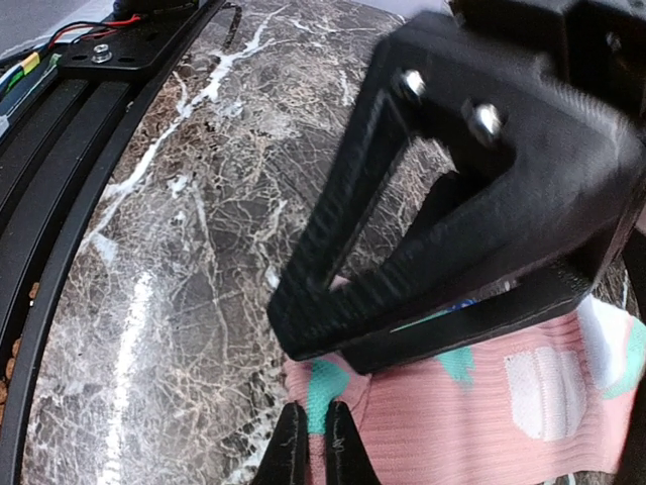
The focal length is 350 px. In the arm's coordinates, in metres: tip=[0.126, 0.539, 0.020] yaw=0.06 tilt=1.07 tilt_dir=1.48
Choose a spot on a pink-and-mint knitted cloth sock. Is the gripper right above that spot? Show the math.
Pink-and-mint knitted cloth sock: at (526, 406)
Spot straight below the gripper: (306, 421)
Gap right in the picture ≈ 0.091 m
Gap up in the picture ≈ -0.002 m
Picture right, in the arm's axes = (cos(yaw), sin(yaw)) = (cos(0.06), sin(0.06)) = (0.998, 0.060)
Picture up, in the arm's axes = (-sin(yaw), cos(yaw)) = (-0.060, 0.998)
Move = gap right × picture right + gap up × picture up = 0.091 × (0.998, 0.060) + (-0.002) × (-0.060, 0.998) = (0.091, 0.003) m
Goal = tip + move = (0.126, 0.539) + (0.091, 0.003) = (0.217, 0.542) m
Length of the move = √(0.091² + 0.003²) = 0.091 m
Lined up (within 0.02 m)? 0.091 ≥ 0.02, so no
